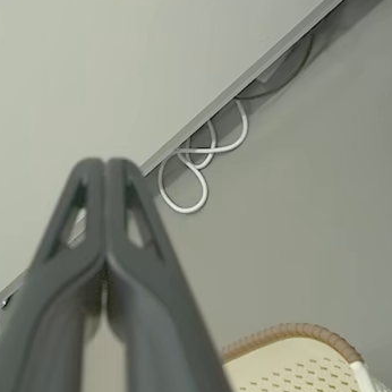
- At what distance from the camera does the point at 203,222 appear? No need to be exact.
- 87 cm
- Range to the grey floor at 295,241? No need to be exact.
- 73 cm
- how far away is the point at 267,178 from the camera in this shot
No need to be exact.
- 82 cm
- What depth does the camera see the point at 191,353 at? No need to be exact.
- 7 cm
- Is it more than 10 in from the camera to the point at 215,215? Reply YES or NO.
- YES
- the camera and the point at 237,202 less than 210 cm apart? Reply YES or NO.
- YES
